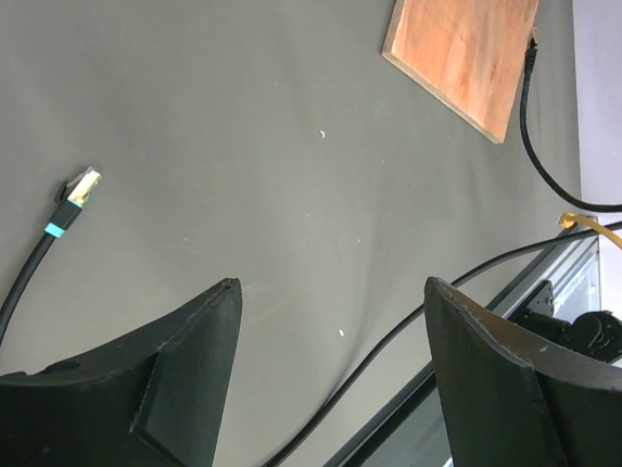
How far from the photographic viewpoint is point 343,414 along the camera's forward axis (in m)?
0.43

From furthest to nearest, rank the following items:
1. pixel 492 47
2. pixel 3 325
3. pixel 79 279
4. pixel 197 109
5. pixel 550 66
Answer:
1. pixel 550 66
2. pixel 492 47
3. pixel 197 109
4. pixel 79 279
5. pixel 3 325

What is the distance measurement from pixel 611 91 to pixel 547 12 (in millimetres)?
175

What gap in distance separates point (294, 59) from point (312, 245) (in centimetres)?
15.3

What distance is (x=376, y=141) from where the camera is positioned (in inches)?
15.80

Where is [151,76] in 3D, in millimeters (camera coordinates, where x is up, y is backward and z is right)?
(100, -273, -102)

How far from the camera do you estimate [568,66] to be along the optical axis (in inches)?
24.47

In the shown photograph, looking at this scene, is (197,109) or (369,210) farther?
(369,210)

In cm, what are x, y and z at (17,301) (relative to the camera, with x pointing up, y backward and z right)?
(-3.8, -24.4, -16.5)

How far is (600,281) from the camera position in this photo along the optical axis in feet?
2.69

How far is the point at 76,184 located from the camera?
0.826ft

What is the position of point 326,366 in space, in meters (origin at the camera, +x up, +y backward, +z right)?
(-0.126, -0.401, 0.015)

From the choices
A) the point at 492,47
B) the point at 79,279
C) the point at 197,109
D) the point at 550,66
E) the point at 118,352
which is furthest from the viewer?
the point at 550,66

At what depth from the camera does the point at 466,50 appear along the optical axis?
0.45 metres

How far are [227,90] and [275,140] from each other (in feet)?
0.17

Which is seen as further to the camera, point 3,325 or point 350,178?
point 350,178

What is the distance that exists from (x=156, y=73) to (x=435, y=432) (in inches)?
19.91

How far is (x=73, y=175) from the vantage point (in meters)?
0.26

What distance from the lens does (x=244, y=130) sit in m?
0.32

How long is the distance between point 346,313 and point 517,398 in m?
0.34

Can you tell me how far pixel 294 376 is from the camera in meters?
0.38

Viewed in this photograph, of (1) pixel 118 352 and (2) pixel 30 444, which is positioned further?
(1) pixel 118 352

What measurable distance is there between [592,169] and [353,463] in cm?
61.3
